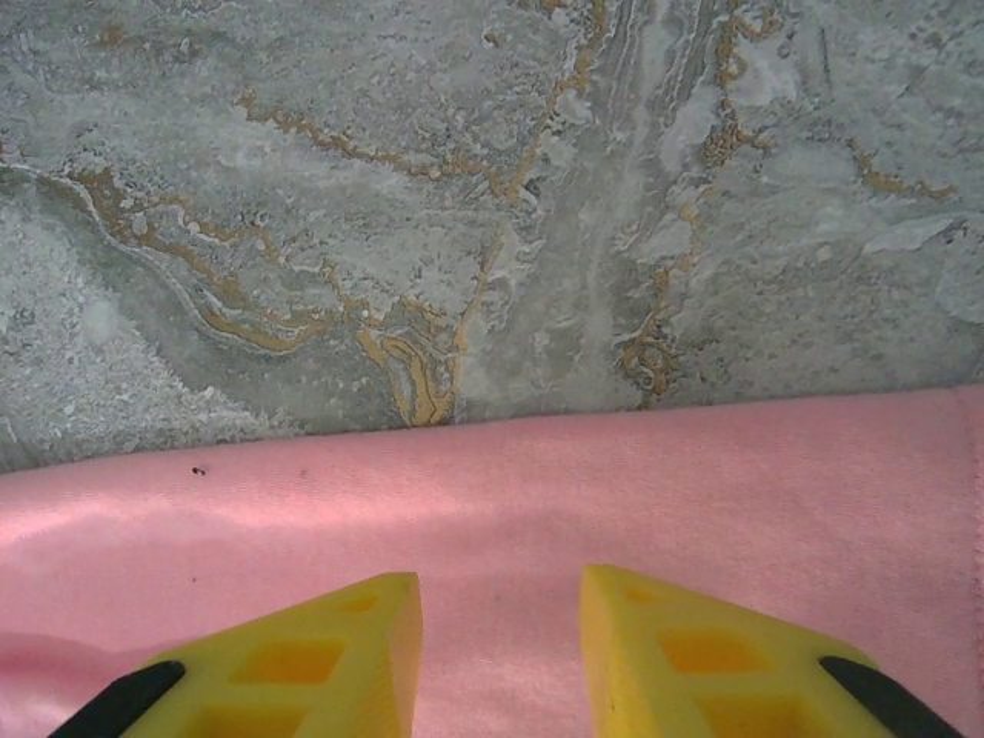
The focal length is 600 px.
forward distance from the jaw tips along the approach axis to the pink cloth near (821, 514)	2.2 centimetres
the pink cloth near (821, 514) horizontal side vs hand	right
